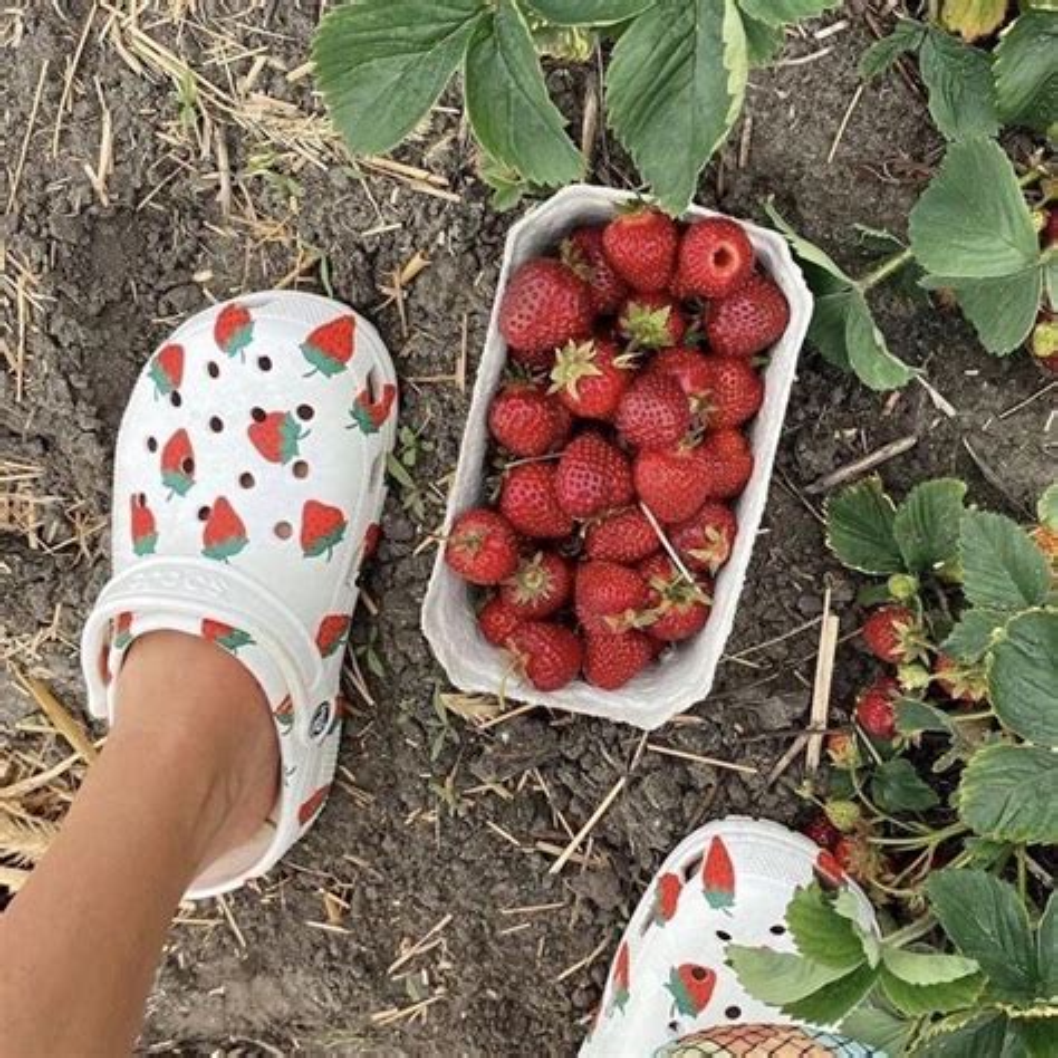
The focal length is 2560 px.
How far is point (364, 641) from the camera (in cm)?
113.2
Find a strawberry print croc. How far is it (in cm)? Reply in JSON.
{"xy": [253, 523], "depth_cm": 110.3}
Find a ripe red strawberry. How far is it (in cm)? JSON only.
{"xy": [543, 311], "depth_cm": 100.2}
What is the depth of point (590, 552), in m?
1.034
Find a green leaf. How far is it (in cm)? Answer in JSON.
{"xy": [974, 217], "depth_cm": 98.3}
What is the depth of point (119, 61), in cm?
111.2
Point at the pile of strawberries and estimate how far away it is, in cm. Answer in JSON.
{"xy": [619, 443], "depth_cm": 103.1}
